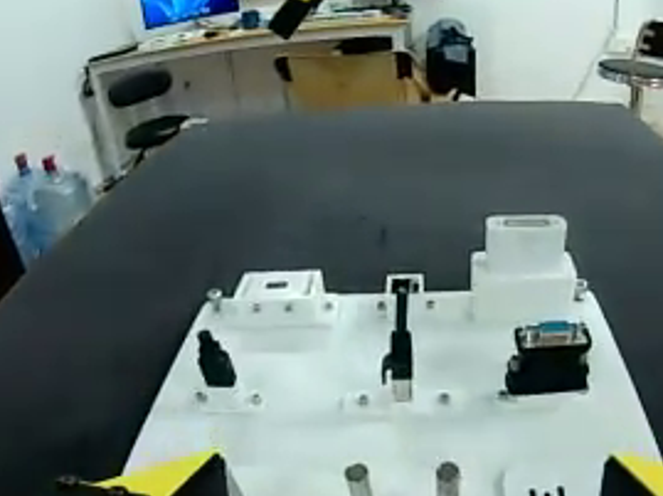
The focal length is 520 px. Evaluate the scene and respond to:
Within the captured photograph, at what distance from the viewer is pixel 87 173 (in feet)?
8.379

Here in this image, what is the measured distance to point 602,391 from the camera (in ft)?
0.751

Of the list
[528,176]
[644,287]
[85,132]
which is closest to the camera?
[644,287]

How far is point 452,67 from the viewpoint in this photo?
2661mm

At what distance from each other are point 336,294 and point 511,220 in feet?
0.395

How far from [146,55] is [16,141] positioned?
0.814 m

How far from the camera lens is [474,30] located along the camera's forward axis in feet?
8.880

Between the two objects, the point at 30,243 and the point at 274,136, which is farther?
the point at 30,243

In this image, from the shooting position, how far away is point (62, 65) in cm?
227.9

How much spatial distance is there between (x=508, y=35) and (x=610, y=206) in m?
2.644

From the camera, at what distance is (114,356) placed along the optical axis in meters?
0.318

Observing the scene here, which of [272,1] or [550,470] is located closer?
[550,470]

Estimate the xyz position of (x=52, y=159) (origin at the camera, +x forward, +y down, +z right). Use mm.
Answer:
(1860, -359, -1131)

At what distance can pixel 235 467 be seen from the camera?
0.726ft

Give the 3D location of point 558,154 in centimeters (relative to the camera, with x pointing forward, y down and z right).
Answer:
(53.0, -10.7, 24.8)

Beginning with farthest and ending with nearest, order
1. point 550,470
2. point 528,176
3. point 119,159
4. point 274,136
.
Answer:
point 119,159, point 274,136, point 528,176, point 550,470

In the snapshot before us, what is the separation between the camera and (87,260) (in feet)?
1.467

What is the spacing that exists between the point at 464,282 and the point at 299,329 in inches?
4.52

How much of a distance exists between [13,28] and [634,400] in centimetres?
260.6

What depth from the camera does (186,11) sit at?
274.3cm

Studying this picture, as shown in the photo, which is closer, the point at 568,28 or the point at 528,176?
the point at 528,176

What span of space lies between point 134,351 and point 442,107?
58.9cm

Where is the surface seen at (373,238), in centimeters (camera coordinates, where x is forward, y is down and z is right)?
(40.8, -0.8, 3.3)
